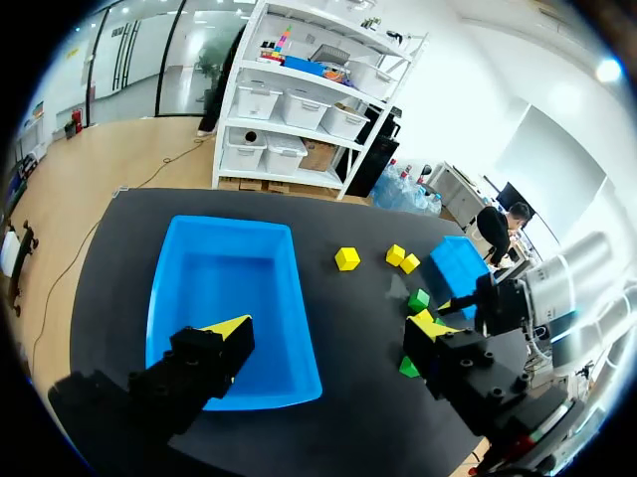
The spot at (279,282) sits 0.29 metres from the camera.
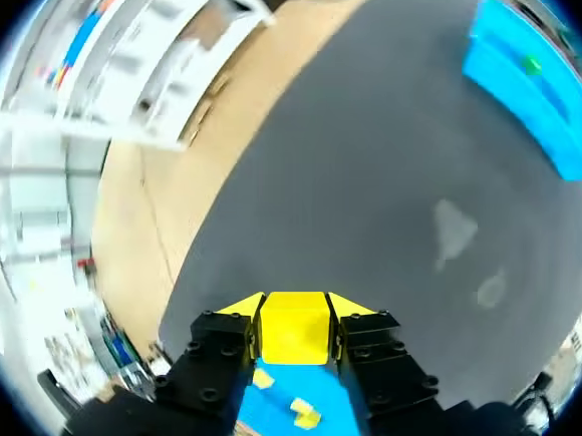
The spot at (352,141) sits 0.21 metres from the camera.
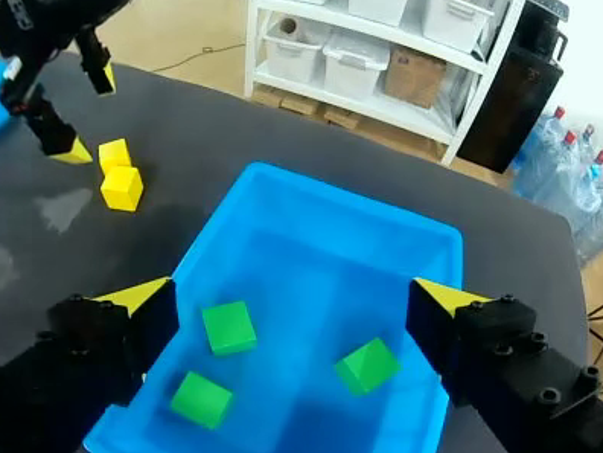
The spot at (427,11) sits 0.99 metres from the camera.
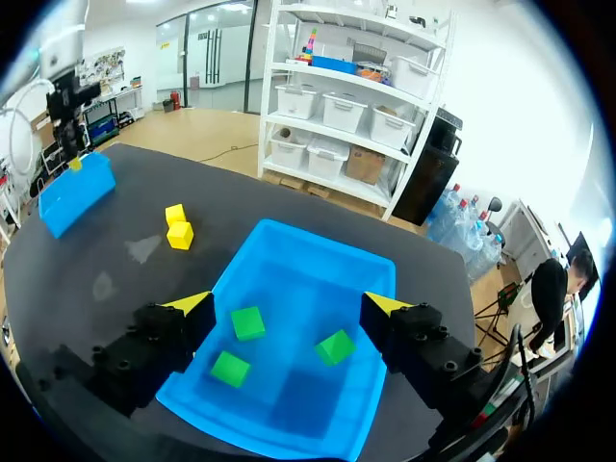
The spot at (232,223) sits 0.33 metres from the camera.
